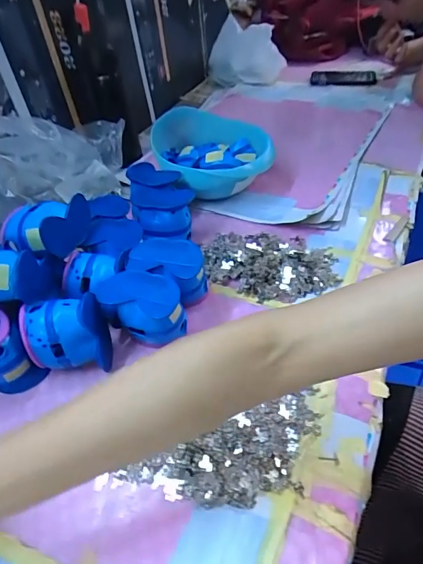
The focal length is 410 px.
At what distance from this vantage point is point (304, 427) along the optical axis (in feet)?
1.340

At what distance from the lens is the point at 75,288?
1.664 ft

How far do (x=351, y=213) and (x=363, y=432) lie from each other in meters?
0.372

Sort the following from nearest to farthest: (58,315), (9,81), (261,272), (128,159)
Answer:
(58,315) → (261,272) → (9,81) → (128,159)

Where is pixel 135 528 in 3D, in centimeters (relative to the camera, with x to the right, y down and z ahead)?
(-6.7, 21.6, 36.0)

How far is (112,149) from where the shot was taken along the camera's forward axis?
77.9 cm

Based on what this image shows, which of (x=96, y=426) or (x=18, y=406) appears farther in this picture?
(x=18, y=406)

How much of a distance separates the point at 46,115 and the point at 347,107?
722 mm

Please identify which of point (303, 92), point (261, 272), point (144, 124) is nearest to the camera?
point (261, 272)

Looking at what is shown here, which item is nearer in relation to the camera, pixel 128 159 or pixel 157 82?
pixel 128 159

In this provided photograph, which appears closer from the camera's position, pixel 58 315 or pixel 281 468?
pixel 281 468

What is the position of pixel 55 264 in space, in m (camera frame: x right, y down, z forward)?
(-0.194, -0.022, 0.511)

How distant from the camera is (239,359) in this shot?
287mm

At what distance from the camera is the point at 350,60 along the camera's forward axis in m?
1.262

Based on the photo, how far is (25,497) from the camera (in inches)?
11.16

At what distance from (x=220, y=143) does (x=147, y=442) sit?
0.593 meters

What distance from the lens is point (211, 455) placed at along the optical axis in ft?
1.282

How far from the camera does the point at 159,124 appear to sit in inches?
29.90

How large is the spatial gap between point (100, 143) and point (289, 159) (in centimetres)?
54.6

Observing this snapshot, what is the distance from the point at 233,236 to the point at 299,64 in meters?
0.873

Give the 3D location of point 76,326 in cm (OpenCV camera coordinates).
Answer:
(-14.7, 4.8, 44.6)

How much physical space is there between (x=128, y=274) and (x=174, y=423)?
23.4 cm

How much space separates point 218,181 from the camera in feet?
2.136
